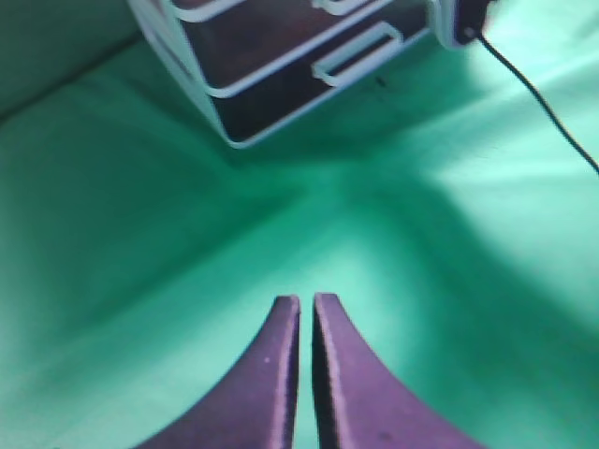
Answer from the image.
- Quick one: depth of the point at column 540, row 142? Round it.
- The camera is separated from the point at column 540, row 142 by 51 centimeters.
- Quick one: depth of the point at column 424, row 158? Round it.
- The camera is separated from the point at column 424, row 158 by 51 centimeters.
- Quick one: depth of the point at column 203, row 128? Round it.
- The camera is separated from the point at column 203, row 128 by 55 centimeters.
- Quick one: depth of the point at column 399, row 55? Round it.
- The camera is separated from the point at column 399, row 55 by 57 centimeters.
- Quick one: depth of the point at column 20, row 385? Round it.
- The camera is separated from the point at column 20, row 385 by 44 centimeters.
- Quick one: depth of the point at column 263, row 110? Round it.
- The camera is separated from the point at column 263, row 110 by 50 centimeters.
